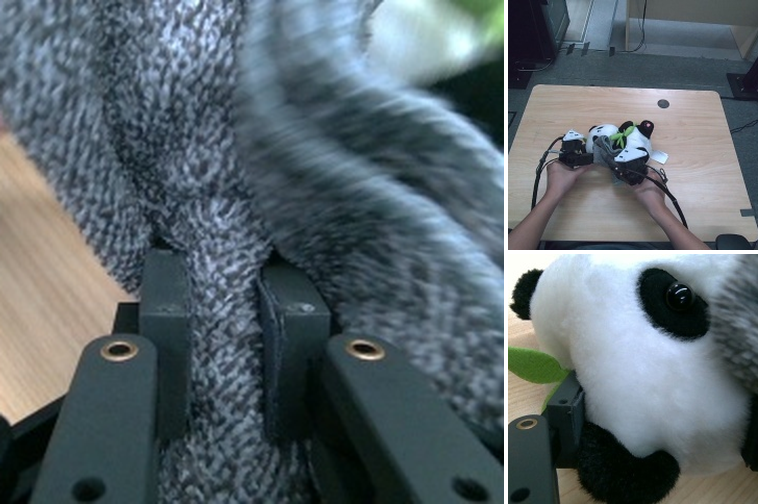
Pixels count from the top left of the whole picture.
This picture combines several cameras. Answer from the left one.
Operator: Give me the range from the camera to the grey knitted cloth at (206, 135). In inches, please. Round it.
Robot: The camera is 3 in from the grey knitted cloth at (206, 135).
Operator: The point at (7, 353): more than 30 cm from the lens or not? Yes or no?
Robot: No
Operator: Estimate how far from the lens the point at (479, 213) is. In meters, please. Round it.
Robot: It's about 0.08 m away.
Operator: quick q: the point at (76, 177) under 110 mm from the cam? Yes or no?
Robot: Yes
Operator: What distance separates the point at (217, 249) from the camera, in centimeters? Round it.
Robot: I'd say 9 cm.
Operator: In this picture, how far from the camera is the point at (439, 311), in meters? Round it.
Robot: Estimated at 0.08 m.
